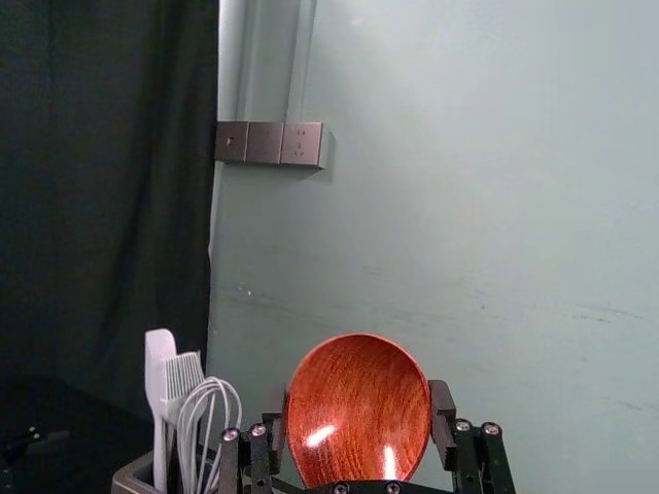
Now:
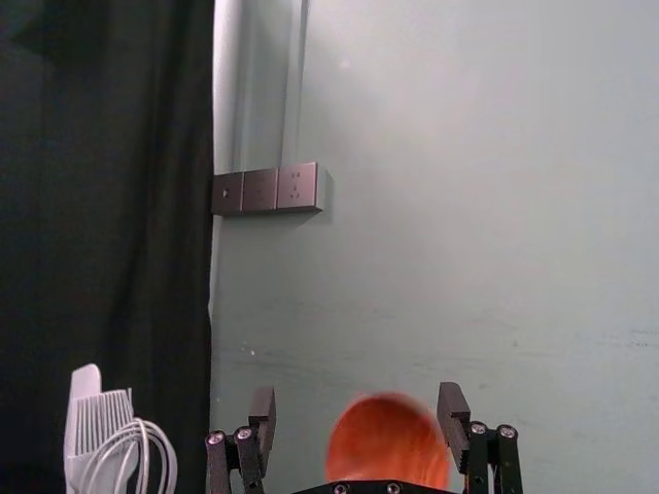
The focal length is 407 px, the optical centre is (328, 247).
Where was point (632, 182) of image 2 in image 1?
[604, 180]
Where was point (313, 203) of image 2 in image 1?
[316, 162]
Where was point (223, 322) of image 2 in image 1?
[222, 263]
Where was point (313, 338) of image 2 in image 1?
[306, 285]
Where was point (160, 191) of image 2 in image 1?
[165, 135]
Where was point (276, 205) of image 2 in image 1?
[280, 160]
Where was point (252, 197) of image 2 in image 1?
[257, 149]
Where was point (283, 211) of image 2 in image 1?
[286, 166]
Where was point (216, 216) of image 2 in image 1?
[218, 162]
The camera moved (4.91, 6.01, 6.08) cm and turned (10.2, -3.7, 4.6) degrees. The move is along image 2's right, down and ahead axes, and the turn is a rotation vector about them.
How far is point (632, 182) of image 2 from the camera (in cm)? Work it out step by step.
Match in image 1: (604, 180)
Lens distortion: small
With the camera's turn undone = (604, 180) rotated by (-10.2, 3.7, -4.6) degrees = (635, 228)
Disparity in y = 228 - 182 = 46 px
Pixels from centre = 228 - 247 = -19 px
Depth = (focal length * move down - pixels from centre * move ahead) / disparity = (407 * 6.01 - (-19) * 6.08) / 46 = (2446.07 - (-115.52)) / 46 = 2561.59 / 46 = 55.7 cm
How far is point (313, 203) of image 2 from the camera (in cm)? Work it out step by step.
Match in image 1: (316, 162)
Lens distortion: small
With the camera's turn undone = (316, 162) rotated by (-10.2, 3.7, -4.6) degrees = (339, 236)
Disparity in y = 236 - 203 = 33 px
Pixels from centre = 236 - 247 = -11 px
Depth = (focal length * move down - pixels from centre * move ahead) / disparity = (407 * 6.01 - (-11) * 6.08) / 33 = (2446.07 - (-66.88)) / 33 = 2512.95 / 33 = 76.1 cm
